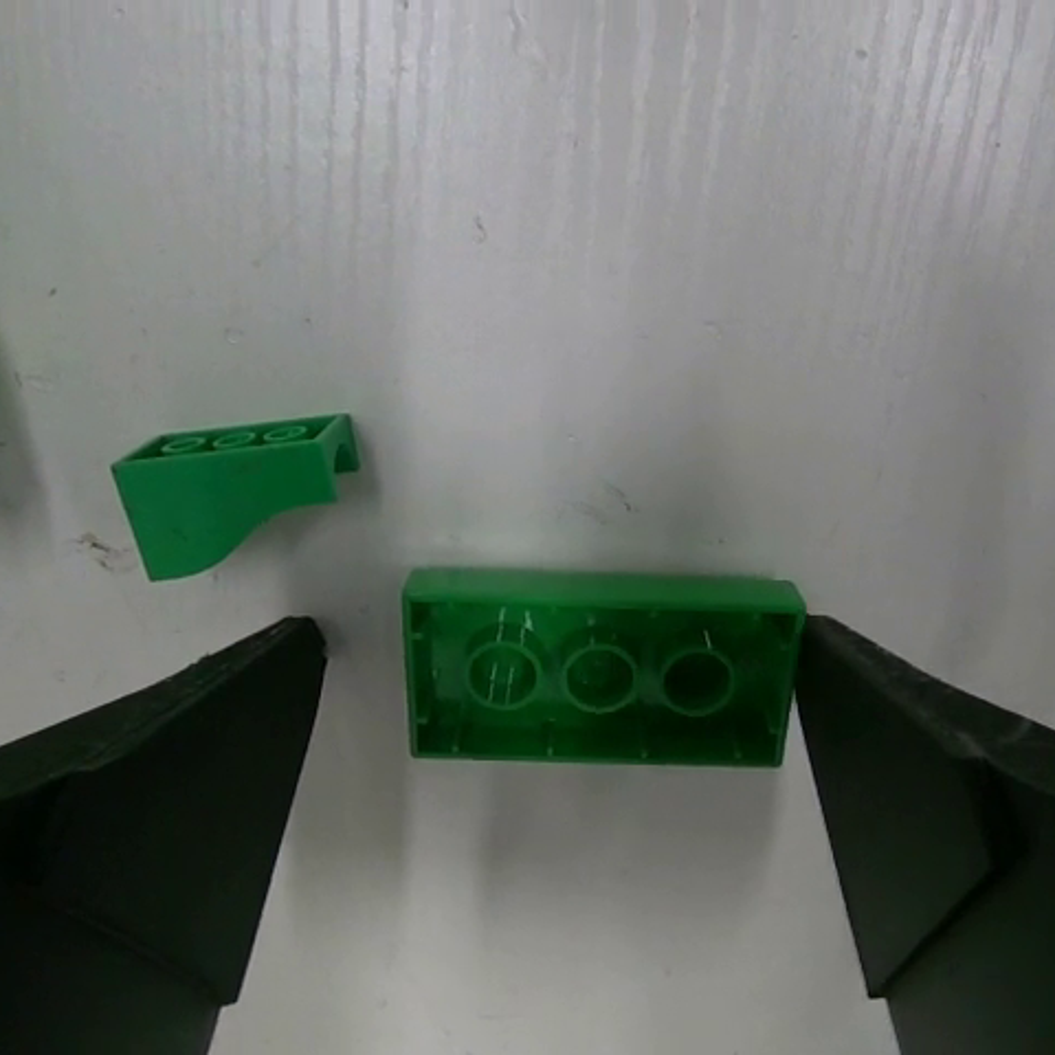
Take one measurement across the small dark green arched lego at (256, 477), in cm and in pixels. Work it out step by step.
Actual span ≈ 3.5 cm
Endpoints: (128, 523), (354, 442)
Apparent span = sqrt((354 - 128)^2 + (523 - 442)^2) = 240 px
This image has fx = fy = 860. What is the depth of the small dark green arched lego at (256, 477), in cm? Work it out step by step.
Depth = focal length * actual span / apparent span = 860 * 3.5 / 240 = 12.5 cm
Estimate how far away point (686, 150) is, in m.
0.121
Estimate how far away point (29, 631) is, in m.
0.150
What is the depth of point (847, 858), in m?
0.118
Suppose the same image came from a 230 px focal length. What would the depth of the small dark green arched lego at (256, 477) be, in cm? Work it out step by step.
Depth = focal length * actual span / apparent span = 230 * 3.5 / 240 = 3.4 cm
